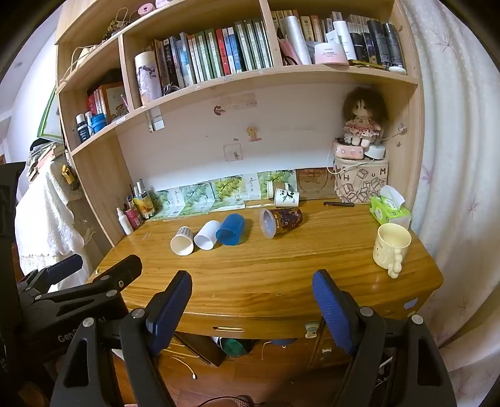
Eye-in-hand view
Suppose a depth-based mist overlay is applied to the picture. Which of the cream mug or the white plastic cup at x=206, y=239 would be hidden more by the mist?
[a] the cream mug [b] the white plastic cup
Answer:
b
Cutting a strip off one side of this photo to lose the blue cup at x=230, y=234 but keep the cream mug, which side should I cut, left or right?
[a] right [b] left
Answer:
b
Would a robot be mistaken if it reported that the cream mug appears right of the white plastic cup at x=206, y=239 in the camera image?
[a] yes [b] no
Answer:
b
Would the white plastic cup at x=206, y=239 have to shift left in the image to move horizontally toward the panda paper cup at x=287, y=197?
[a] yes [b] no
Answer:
b
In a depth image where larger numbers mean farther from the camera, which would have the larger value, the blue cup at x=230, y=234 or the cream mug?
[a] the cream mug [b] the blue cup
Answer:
b
